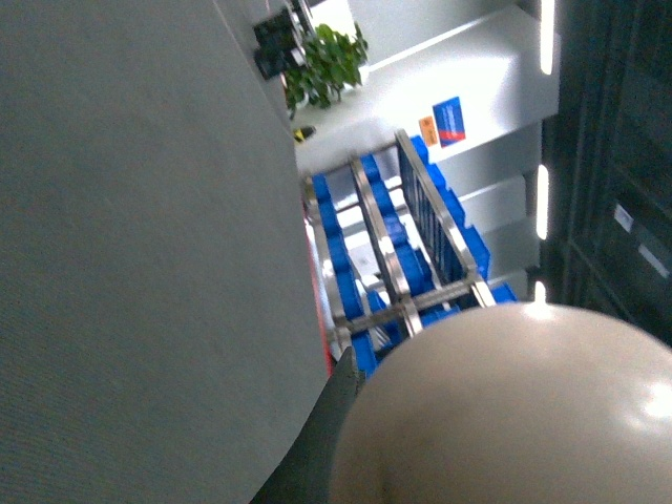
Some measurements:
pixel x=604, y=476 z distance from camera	6.0 cm
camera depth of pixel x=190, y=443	31.8 cm
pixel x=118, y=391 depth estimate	26.6 cm
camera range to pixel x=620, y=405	6.6 cm
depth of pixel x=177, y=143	49.9 cm
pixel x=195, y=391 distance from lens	35.0 cm
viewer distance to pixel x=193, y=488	30.4 cm
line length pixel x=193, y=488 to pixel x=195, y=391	7.5 cm
